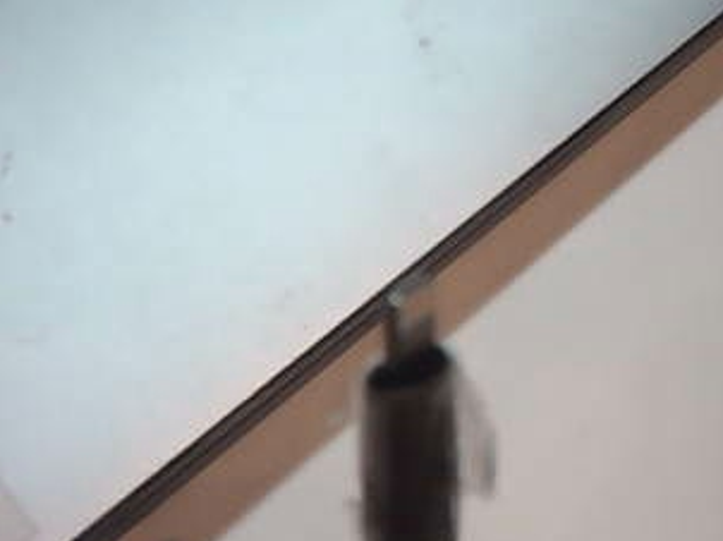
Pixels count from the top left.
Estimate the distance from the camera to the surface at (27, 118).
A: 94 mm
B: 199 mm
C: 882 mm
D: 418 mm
B
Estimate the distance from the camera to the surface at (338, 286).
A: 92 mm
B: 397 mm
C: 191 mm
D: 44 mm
C
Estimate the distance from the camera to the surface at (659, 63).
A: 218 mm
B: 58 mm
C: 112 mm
A
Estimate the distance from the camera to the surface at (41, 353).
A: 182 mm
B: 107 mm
A
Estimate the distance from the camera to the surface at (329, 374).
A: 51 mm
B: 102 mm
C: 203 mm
C
